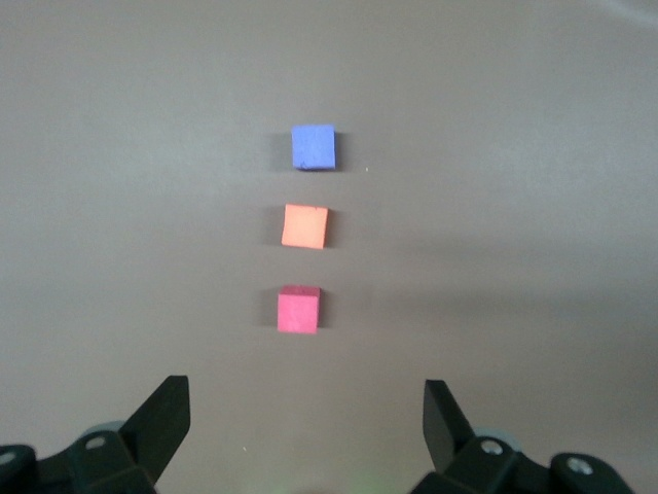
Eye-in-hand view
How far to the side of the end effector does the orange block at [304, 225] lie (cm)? left: 3.1
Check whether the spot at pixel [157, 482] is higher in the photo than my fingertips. no
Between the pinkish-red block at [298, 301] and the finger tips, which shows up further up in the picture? the pinkish-red block at [298, 301]
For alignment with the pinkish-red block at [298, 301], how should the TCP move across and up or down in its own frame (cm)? left: 4.2, down: 5.2
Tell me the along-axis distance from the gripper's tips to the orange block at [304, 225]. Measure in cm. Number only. 43.9
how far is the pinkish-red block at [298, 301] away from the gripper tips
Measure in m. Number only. 0.447
